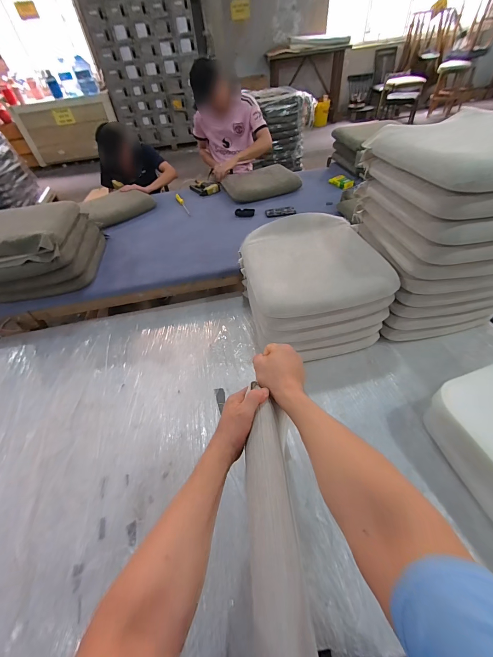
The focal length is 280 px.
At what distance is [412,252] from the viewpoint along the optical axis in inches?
31.97

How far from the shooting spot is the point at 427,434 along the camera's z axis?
82.2cm

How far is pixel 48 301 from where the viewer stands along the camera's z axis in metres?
1.272

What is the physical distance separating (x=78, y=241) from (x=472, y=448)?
1.528 meters

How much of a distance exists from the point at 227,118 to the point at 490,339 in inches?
76.90

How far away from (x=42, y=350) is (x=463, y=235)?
5.034 feet

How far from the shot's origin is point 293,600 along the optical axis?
30.9 cm

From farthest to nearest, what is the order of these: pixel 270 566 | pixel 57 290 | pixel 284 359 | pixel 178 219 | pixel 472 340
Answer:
1. pixel 178 219
2. pixel 57 290
3. pixel 472 340
4. pixel 284 359
5. pixel 270 566

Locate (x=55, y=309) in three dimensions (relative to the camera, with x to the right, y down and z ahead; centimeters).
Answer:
(-90.3, -8.8, 131.6)

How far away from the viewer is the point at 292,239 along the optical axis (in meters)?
1.033

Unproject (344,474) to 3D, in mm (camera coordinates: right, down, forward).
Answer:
(117, 175, 332)

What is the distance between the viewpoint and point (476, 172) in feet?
1.913

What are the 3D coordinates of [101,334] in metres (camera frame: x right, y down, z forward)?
(-0.632, 0.027, 1.215)

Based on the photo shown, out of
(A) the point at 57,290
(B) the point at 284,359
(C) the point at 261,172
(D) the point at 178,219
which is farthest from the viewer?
(C) the point at 261,172

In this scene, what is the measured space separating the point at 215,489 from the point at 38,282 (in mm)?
1173

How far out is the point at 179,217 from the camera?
5.318ft

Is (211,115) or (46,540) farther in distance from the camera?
(211,115)

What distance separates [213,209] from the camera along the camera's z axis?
1.666m

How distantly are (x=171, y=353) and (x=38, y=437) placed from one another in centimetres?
50.3

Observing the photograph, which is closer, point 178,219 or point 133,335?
point 133,335

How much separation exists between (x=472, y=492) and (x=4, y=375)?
5.331ft

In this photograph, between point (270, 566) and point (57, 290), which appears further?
point (57, 290)

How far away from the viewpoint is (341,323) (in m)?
0.886
